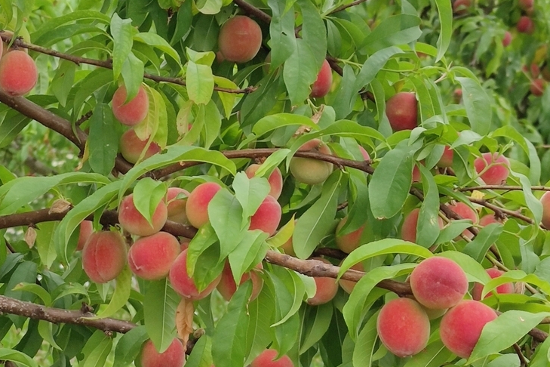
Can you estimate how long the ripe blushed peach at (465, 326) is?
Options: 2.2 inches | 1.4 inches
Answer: 2.2 inches
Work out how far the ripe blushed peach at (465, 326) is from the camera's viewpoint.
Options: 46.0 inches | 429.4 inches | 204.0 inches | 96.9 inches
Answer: 46.0 inches
